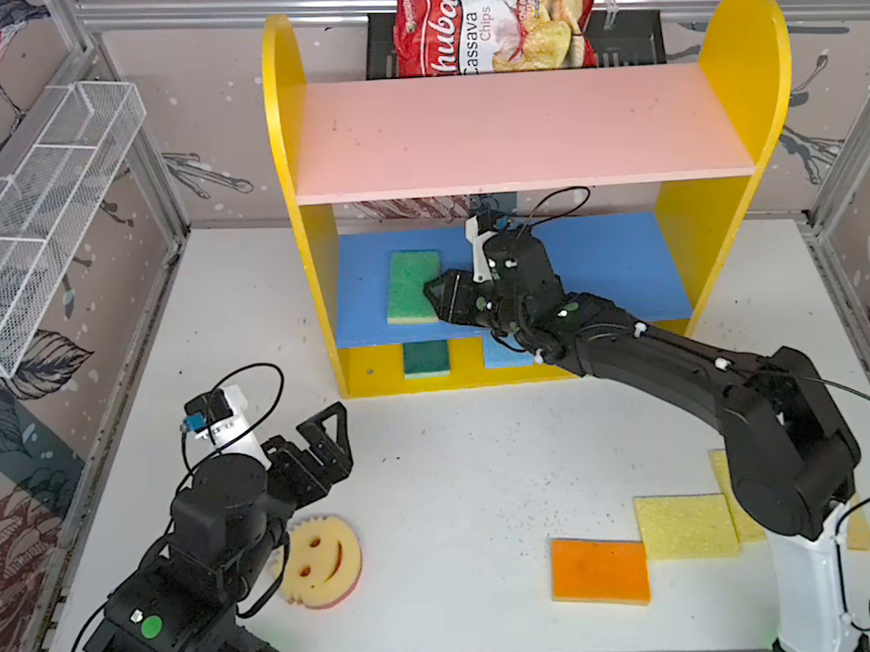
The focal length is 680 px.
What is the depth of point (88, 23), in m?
0.94
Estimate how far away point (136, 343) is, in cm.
113.5
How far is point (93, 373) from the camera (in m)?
1.02
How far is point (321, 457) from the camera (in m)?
0.65
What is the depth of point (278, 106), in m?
0.63
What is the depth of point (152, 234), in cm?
121.4
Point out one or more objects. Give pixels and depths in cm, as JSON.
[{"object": "black wire basket", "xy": [623, 35], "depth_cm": 95.0}, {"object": "red cassava chips bag", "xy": [446, 28], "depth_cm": 88.3}]
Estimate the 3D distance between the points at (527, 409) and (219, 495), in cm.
54.4
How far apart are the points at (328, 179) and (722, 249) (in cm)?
48.0
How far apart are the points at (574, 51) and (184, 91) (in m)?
0.62
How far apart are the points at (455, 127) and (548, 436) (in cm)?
46.4
